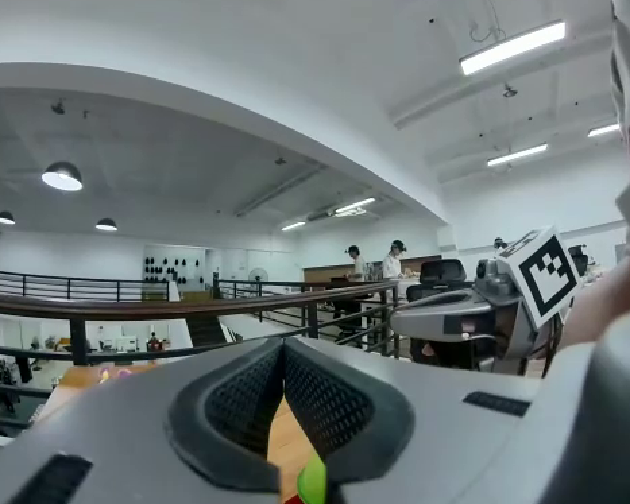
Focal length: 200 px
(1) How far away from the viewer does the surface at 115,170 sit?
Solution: Estimated at 2.71 m.
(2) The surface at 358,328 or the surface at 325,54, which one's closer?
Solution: The surface at 325,54 is closer to the camera.
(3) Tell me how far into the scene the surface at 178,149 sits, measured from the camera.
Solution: Somewhere near 2.72 m.
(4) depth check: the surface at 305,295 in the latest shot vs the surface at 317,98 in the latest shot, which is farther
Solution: The surface at 317,98 in the latest shot sits farther back.
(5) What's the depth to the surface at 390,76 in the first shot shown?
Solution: I'd say 2.09 m.
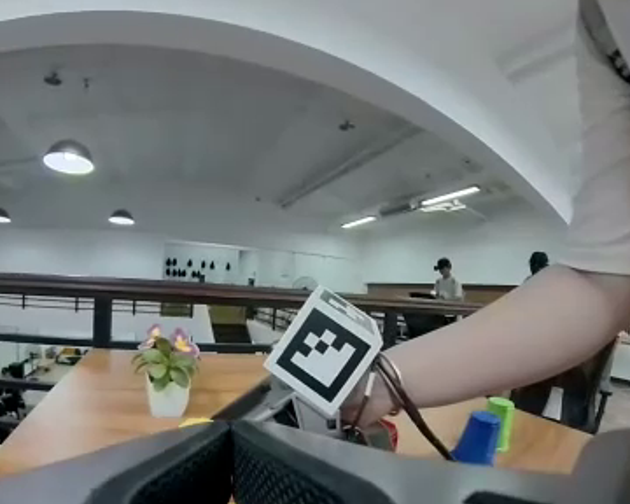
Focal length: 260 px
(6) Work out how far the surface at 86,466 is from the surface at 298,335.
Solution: I get 0.16 m.
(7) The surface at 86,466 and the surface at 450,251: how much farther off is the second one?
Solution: My estimate is 4.91 m.
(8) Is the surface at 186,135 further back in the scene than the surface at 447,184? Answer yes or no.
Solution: No.
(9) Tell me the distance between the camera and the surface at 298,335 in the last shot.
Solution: Roughly 0.19 m from the viewpoint.
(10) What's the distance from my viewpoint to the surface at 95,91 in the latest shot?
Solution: The depth is 2.25 m.
